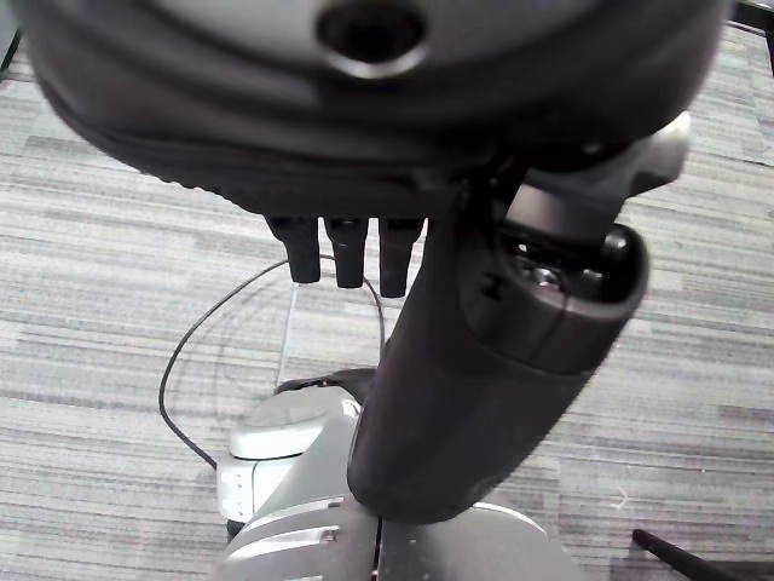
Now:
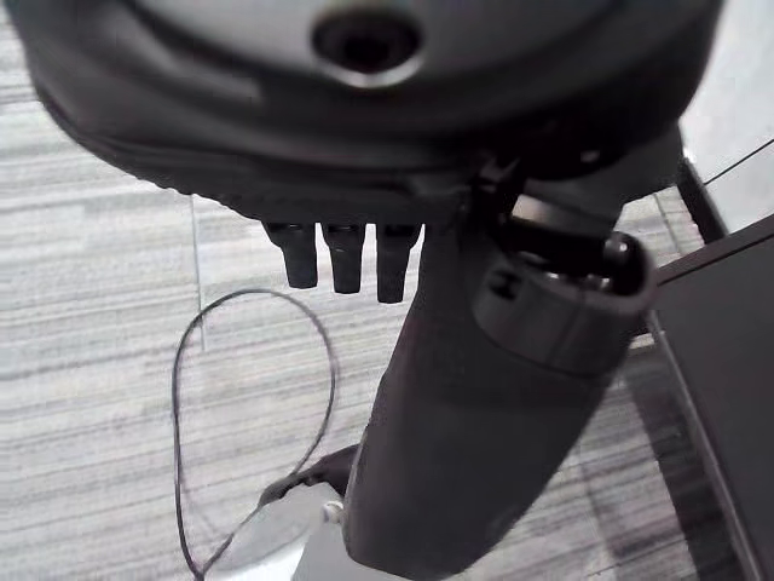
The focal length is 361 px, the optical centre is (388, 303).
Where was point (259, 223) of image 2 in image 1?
moved
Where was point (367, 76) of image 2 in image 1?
moved
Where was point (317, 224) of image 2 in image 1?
on the gripper
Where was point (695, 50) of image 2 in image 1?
on the gripper
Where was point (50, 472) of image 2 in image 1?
out of view
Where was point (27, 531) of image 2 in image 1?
out of view
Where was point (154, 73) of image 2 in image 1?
on the gripper
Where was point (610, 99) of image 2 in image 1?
on the gripper
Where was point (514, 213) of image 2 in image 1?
on the gripper
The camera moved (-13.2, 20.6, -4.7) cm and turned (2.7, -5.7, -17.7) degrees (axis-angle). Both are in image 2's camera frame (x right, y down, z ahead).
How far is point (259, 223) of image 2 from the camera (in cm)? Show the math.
Match in image 1: it moved, so can't triangulate
Depth ~ 6.5 cm
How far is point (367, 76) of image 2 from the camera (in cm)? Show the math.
Match in image 1: it moved, so can't triangulate
Depth ~ 4.5 cm
